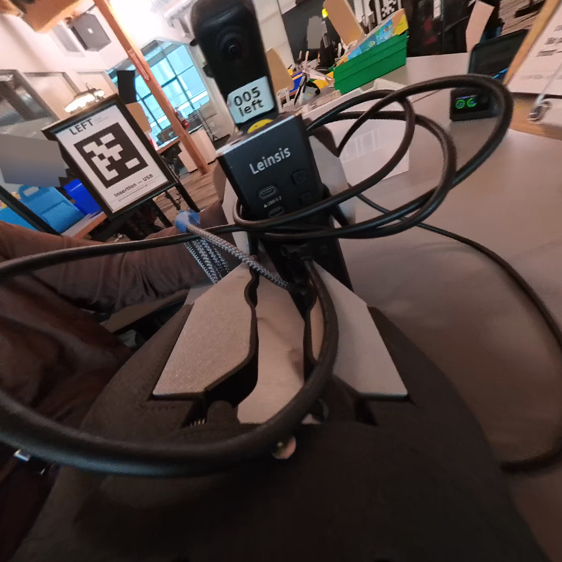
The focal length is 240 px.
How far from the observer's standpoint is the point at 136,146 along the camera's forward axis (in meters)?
0.756

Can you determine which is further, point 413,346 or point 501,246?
point 501,246

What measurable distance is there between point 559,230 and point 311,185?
22.5cm

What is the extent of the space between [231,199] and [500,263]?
0.225 m

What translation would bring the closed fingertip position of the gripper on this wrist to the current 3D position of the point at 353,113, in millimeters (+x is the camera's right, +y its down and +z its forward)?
(52, -105, 15)

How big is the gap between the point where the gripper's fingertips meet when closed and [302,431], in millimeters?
111

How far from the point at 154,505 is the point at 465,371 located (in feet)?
0.609

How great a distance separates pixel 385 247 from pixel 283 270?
168 millimetres

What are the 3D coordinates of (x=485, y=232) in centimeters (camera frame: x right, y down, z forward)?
(19.8, -4.7, 22.8)

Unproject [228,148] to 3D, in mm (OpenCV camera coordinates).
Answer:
(-27, -68, 122)

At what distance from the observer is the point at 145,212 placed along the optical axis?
220.9 centimetres

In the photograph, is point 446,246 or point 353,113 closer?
point 353,113

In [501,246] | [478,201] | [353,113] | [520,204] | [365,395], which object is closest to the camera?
[365,395]

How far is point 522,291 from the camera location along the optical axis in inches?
6.95

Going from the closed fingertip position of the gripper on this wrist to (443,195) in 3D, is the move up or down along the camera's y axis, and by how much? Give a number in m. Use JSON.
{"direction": "up", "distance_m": 0.021}

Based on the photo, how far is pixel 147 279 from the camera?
391mm

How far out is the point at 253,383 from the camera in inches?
3.07

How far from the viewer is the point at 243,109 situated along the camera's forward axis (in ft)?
0.705

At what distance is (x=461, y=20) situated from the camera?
169.9cm

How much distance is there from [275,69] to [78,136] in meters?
1.294

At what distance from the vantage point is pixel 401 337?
0.265 ft

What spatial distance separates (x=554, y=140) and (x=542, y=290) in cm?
24.6

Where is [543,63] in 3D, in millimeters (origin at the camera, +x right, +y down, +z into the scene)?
(198, -164, 178)

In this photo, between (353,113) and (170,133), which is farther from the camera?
(170,133)

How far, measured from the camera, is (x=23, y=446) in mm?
42

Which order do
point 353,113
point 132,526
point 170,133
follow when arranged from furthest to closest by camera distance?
point 170,133, point 353,113, point 132,526

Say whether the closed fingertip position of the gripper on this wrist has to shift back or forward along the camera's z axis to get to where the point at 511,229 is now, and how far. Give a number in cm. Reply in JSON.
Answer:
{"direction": "forward", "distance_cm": 6.6}
